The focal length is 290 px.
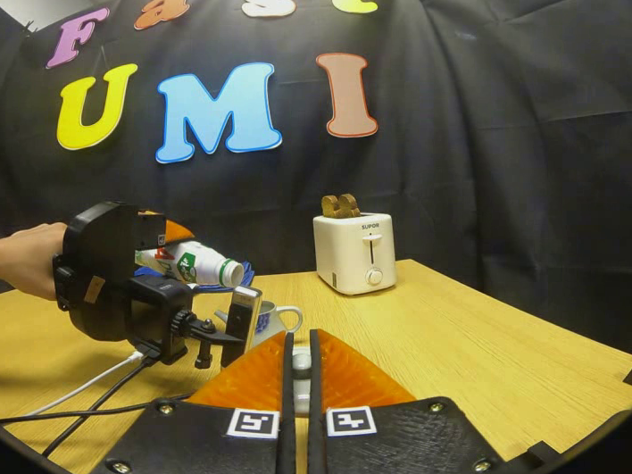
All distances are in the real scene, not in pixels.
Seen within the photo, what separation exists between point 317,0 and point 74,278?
114.3 centimetres

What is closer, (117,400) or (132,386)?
(117,400)

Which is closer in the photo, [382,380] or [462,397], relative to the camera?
[382,380]

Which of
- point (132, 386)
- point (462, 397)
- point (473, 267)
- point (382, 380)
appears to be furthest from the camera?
point (473, 267)

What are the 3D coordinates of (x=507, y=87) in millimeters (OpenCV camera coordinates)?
(494, -398, 497)

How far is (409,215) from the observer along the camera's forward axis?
2.493 feet

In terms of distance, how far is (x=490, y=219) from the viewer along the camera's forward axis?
60.1 centimetres

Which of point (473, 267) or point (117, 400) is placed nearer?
point (117, 400)

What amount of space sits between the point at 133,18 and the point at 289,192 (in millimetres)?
1030

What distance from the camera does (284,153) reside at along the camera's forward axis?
0.714 m

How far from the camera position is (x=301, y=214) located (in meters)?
0.746

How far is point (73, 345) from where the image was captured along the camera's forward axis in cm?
28.3

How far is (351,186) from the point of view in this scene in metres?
0.752

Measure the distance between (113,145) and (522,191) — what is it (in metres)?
1.088

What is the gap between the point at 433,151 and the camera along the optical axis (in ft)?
2.313

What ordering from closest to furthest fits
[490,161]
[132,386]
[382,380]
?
[382,380] < [132,386] < [490,161]

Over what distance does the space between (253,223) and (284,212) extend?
0.284ft

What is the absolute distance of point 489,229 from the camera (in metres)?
0.607

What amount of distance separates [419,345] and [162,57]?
3.432ft

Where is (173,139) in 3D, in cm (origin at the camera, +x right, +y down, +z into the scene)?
(-38.7, -29.6, 66.4)

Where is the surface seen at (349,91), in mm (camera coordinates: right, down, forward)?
(105, -469, 717)

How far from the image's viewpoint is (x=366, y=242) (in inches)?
19.93

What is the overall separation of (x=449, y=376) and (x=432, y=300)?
0.226 metres
